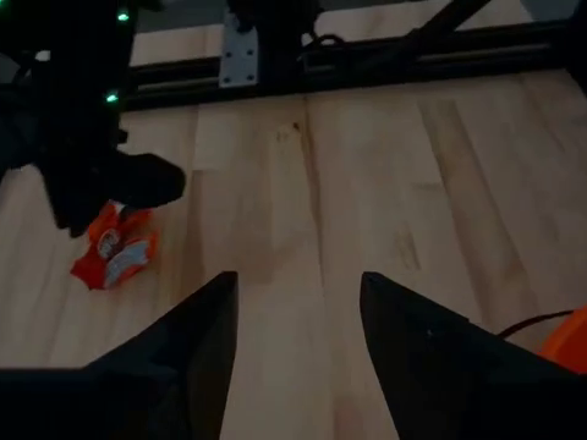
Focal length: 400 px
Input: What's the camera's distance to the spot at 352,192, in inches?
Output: 17.2 in
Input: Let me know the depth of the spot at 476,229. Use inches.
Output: 15.9 in
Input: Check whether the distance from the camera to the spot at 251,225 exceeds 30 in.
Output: Nope
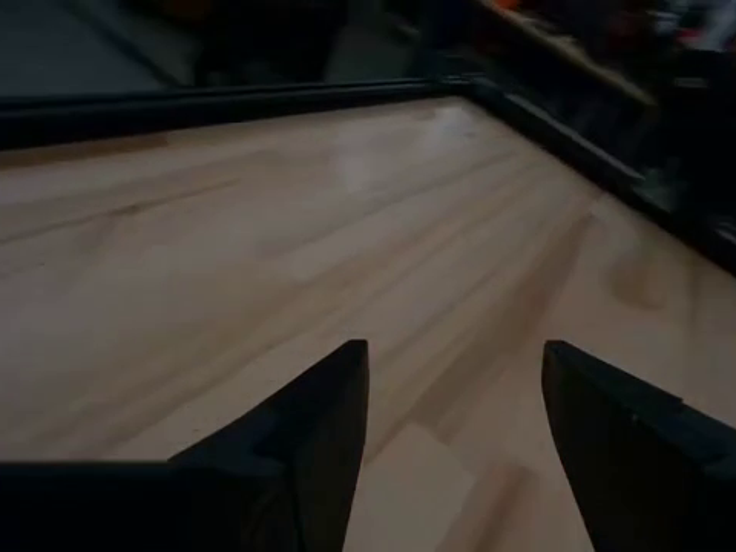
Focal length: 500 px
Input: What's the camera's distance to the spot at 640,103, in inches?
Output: 98.2 in
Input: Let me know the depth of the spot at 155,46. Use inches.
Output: 94.5 in
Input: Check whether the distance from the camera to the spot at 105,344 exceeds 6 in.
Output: Yep
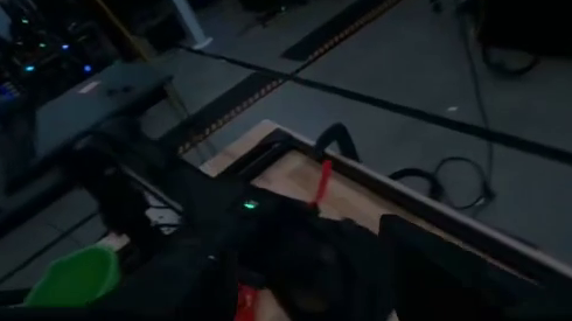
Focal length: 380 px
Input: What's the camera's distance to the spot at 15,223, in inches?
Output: 41.7 in
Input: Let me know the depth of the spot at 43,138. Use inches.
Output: 46.7 in
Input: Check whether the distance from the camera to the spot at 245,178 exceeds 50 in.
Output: Nope
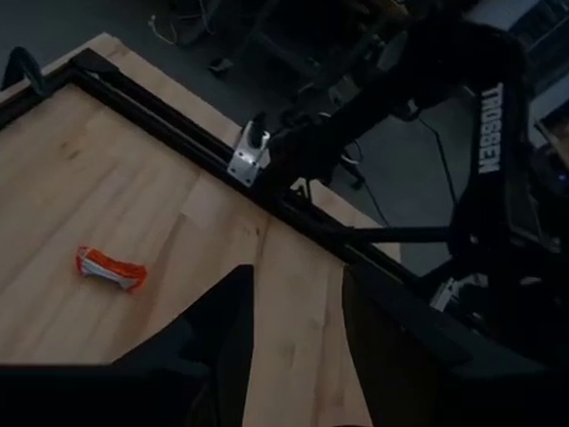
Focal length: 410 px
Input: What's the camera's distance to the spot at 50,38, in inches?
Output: 78.3 in
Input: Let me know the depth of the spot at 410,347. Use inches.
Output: 2.7 in
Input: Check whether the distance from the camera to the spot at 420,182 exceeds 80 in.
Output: Yep
